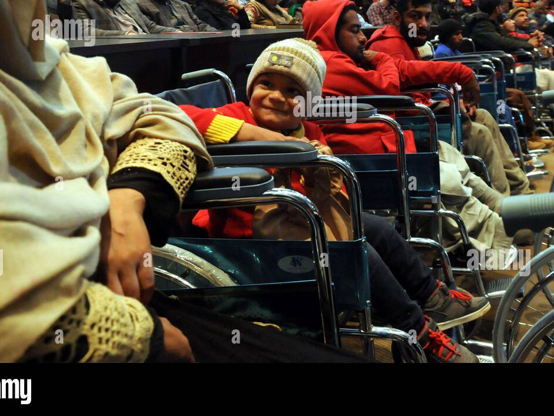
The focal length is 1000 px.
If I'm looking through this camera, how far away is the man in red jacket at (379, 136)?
3.41m or so.

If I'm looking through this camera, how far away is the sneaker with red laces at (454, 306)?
2.77m or so.

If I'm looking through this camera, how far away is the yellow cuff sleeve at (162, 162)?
1.87m or so.

